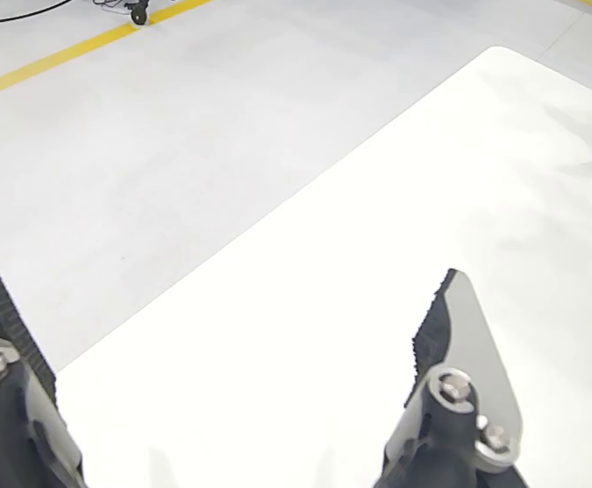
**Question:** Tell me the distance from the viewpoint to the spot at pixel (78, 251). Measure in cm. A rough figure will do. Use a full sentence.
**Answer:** The camera is separated from the spot at pixel (78, 251) by 109 cm.

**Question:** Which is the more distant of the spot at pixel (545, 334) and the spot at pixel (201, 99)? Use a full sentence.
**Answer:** Between the spot at pixel (545, 334) and the spot at pixel (201, 99), the object deeper in the scene is the spot at pixel (201, 99).

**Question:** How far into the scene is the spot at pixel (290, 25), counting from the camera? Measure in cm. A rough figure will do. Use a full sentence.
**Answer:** Measured from the camera, the spot at pixel (290, 25) is 202 cm away.

